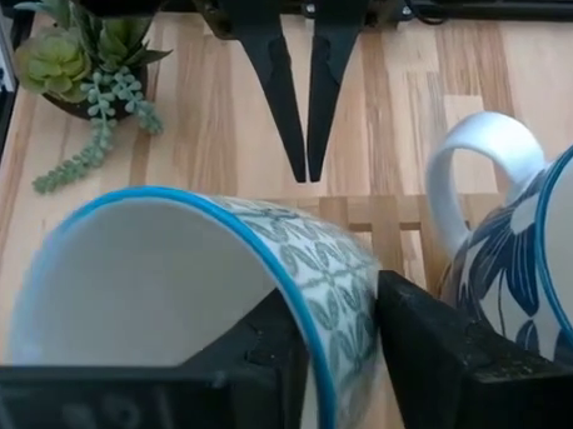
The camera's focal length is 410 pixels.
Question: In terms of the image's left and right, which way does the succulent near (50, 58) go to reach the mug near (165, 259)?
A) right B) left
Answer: A

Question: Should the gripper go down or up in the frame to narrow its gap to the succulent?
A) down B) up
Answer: B

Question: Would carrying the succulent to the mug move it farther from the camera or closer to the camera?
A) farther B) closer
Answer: B

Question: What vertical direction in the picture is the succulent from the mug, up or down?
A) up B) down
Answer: A

